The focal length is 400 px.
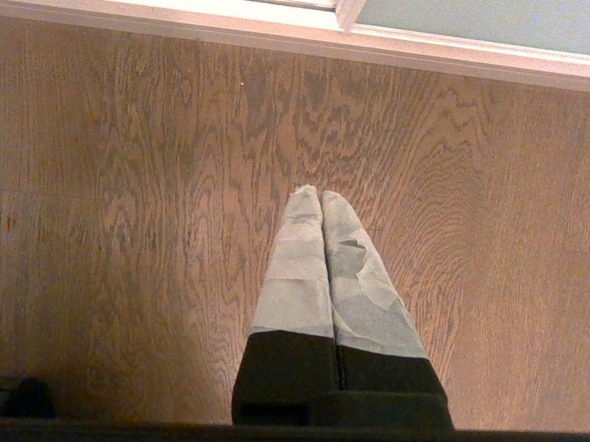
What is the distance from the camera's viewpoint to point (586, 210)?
1.862 ft

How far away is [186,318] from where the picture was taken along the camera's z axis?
54.4 centimetres

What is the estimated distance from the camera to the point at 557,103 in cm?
54.4

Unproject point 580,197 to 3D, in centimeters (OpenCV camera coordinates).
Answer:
(39.7, -3.2, 56.4)

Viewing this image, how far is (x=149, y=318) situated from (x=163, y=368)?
0.247ft

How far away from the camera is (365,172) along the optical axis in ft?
1.760

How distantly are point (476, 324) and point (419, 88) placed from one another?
342 millimetres

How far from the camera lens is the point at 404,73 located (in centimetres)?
52.3

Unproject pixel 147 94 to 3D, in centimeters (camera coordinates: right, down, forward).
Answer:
(-19.1, -16.3, 50.5)

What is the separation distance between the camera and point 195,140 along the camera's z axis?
0.516 m

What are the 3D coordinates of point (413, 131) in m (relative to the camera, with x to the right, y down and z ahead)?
(0.157, -0.120, 0.534)

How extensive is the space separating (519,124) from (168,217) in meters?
0.488

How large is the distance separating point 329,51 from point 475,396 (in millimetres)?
530

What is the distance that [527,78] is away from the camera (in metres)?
0.516

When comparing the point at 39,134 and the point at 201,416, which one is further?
the point at 201,416

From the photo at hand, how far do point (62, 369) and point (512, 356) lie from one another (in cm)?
64.5

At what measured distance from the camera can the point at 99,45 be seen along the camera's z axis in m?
0.493

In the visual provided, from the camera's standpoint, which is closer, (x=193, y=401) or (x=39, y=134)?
(x=39, y=134)

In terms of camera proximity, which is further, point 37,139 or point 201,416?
point 201,416

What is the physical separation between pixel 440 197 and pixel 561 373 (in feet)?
1.078

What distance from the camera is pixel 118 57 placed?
19.55 inches
